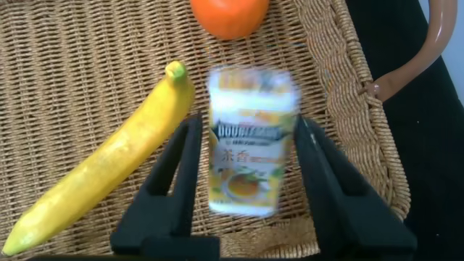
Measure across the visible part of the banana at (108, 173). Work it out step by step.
Actual size ~ 3.3 cm
Edge pixels: (90, 156), (119, 184)
Apparent size = sqrt((119 - 90)**2 + (184 - 156)**2) = 40 px
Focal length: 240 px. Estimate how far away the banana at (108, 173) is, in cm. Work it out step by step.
Distance from the camera = focal length * actual size / apparent size = 240 * 3.3 / 40 = 19.8 cm
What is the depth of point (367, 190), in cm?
9.0
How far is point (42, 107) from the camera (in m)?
0.234
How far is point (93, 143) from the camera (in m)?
0.230
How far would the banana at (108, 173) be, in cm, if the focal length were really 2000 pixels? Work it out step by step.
Distance from the camera = focal length * actual size / apparent size = 2000 * 3.3 / 40 = 165.0 cm
